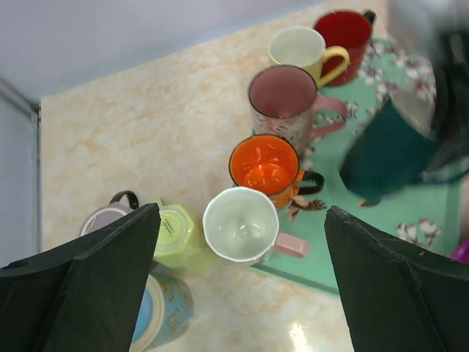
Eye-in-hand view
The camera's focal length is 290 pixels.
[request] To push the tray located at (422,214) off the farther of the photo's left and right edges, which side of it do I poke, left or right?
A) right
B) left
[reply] A)
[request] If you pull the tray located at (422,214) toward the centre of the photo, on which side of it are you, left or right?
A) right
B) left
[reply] B)
